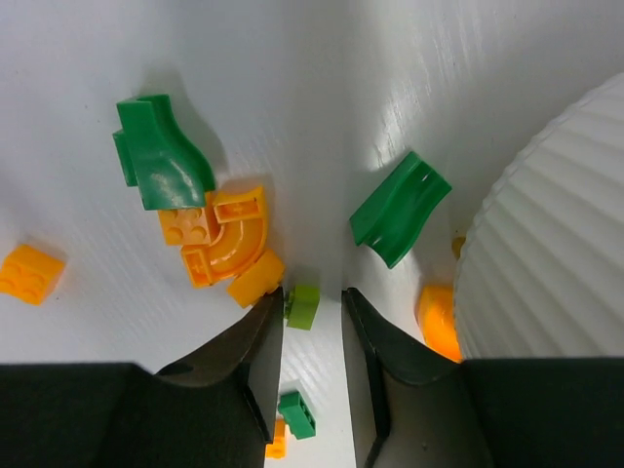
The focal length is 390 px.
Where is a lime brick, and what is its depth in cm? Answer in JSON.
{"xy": [303, 305], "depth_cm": 14.6}
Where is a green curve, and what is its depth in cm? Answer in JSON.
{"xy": [159, 156], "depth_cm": 11.0}
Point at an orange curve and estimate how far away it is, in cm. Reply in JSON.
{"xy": [229, 239], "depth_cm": 13.2}
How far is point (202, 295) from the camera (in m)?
0.150
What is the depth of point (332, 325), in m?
0.159
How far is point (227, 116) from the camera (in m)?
0.118
